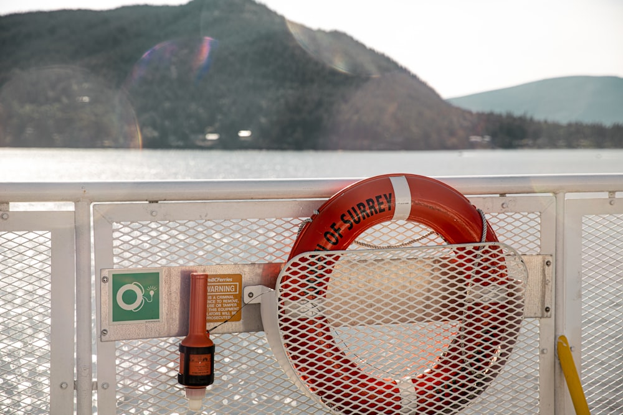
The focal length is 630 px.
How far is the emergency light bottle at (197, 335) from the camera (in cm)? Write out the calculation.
Edge pixels: (195, 273), (195, 410)
Physical size ≈ 33.0 cm
Apparent size = 410 - 273 = 137 px
Distance from the camera = focal length × physical size / apparent size = 630 × 33.0 / 137 = 151.8 cm
